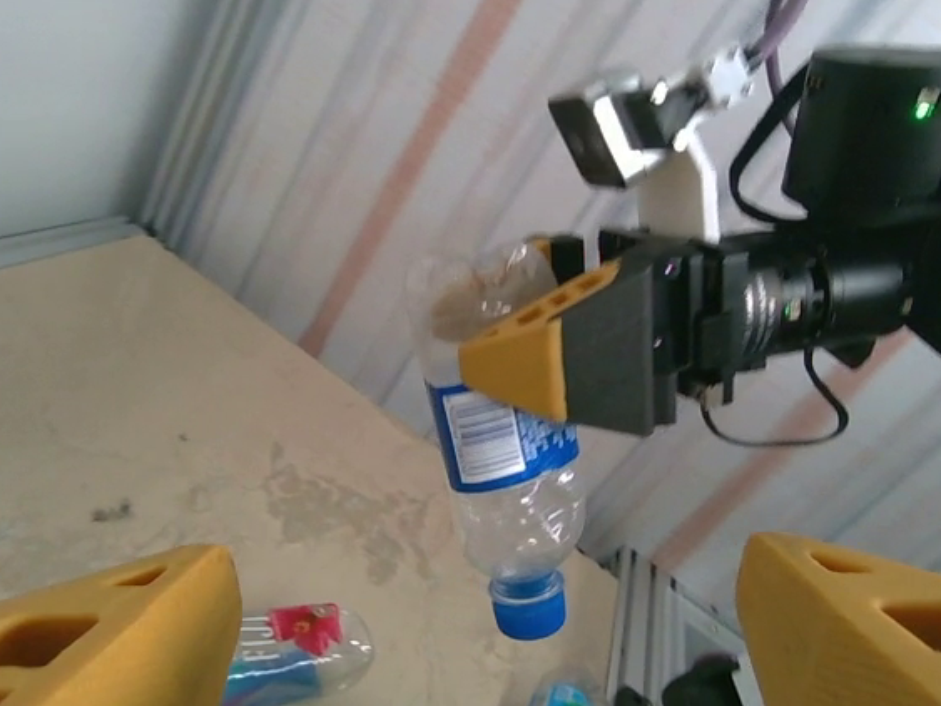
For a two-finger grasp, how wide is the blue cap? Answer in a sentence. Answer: A grasp on the blue cap requires a jaw opening of about 3.0 centimetres.
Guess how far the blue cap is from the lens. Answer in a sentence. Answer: Along the camera's viewing axis, the blue cap is 26.2 centimetres out.
